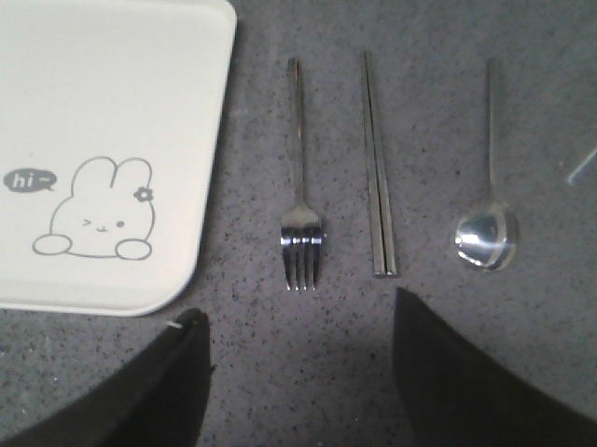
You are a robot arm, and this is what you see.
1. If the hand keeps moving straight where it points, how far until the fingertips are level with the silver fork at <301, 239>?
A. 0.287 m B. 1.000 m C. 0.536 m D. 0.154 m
D
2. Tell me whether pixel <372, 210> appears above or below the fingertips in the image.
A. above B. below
A
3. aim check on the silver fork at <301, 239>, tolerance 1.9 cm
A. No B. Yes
A
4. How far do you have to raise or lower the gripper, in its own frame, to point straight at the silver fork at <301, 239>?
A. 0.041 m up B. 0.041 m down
B
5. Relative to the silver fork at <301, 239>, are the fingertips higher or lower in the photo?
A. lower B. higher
A
